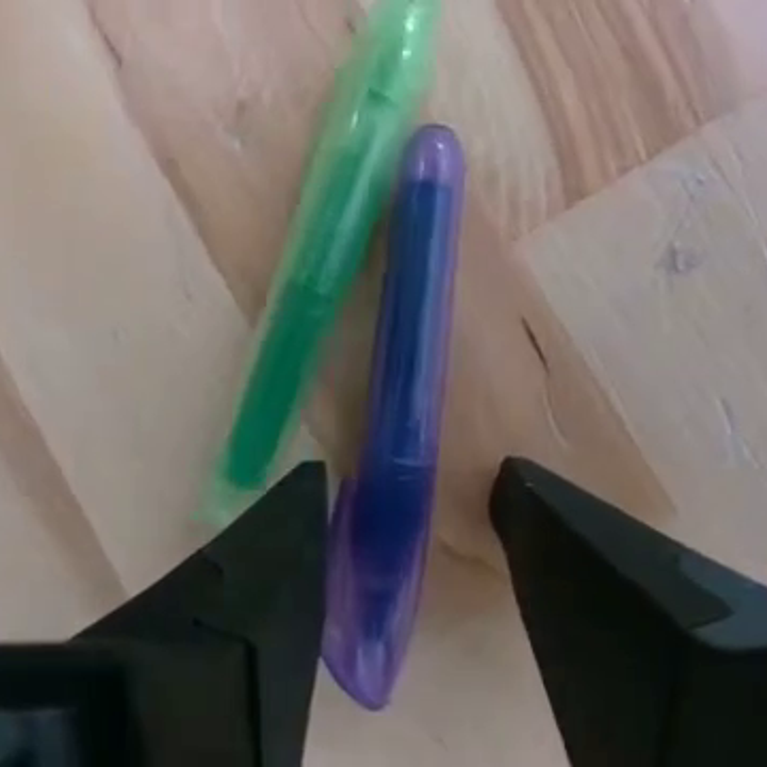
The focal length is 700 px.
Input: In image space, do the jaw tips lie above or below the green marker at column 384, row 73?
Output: Below.
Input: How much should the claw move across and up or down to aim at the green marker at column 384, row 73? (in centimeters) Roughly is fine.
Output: Left 1 cm, up 6 cm.
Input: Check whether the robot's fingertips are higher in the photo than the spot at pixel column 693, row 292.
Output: No.
